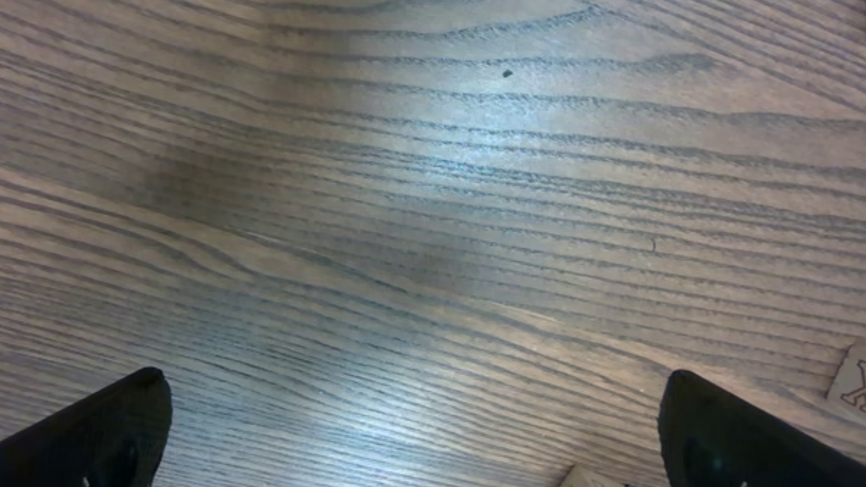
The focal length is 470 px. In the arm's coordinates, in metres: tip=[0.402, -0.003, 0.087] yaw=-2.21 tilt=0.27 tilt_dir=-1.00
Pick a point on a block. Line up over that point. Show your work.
Block: at (846, 395)
Going straight down, the gripper lands at: (383, 268)
Gap right in the picture: about 0.218 m
Gap up in the picture: about -0.066 m
Picture right, in the arm's axes = (cos(yaw), sin(yaw)) = (cos(-2.21), sin(-2.21)) = (-0.597, -0.803)
Picture up, in the arm's axes = (-sin(yaw), cos(yaw)) = (0.803, -0.597)
Move = gap right * picture right + gap up * picture up = 0.218 * (-0.597, -0.803) + (-0.066) * (0.803, -0.597) = (-0.183, -0.136) m
New position = tip + move = (0.402, -0.003) + (-0.183, -0.136) = (0.219, -0.139) m
Distance to move = sqrt((-0.183)^2 + (-0.136)^2) = 0.228 m
Already lined up (within 0.02 m)? 0.228 >= 0.02, so no
